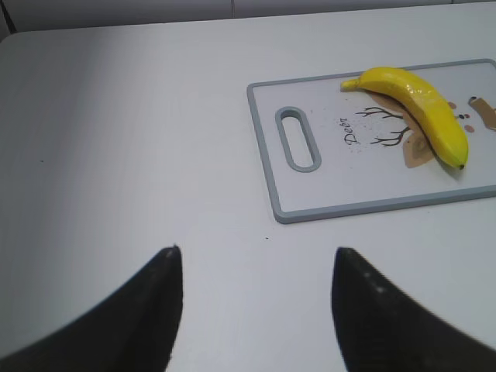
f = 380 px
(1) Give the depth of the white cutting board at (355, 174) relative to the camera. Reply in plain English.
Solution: The white cutting board at (355, 174) lies at roughly 42.5 cm from the camera.
